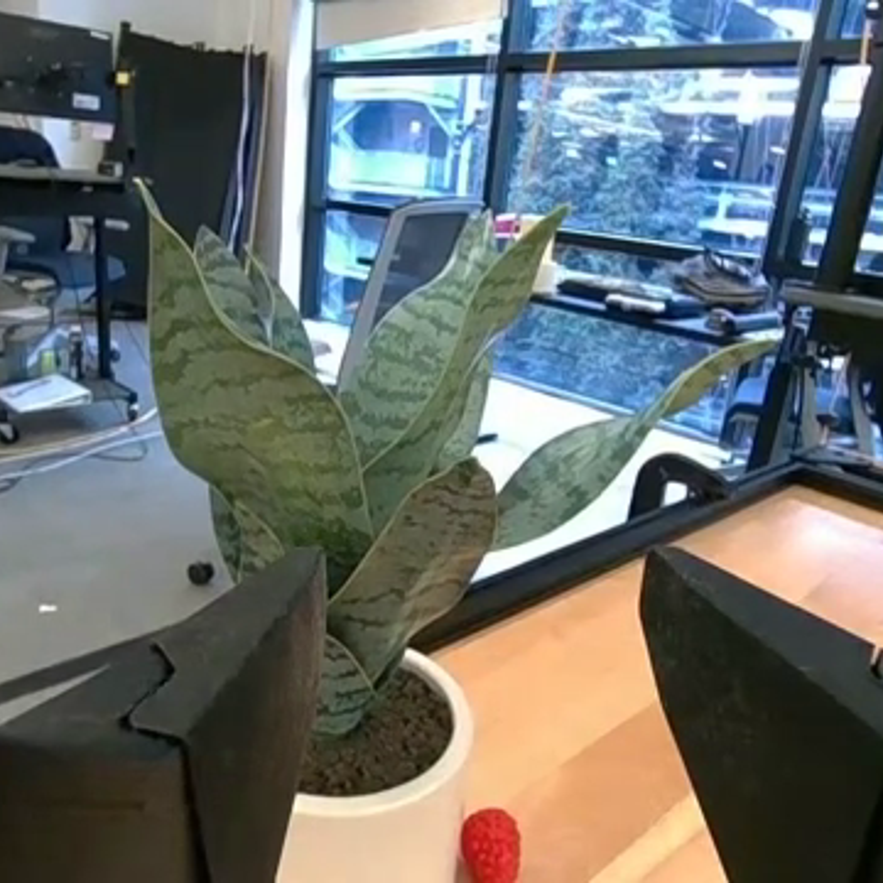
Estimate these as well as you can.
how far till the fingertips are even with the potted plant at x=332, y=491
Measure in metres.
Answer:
roughly 0.093 m
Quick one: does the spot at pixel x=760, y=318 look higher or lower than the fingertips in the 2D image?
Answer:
higher
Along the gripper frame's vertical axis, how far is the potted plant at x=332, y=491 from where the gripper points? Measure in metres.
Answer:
0.026 m down
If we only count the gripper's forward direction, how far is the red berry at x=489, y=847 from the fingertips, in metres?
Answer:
roughly 0.137 m
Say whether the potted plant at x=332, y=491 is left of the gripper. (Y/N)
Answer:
Y
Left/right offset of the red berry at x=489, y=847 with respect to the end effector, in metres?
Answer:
0.019 m right
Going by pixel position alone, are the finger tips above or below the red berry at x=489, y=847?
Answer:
above
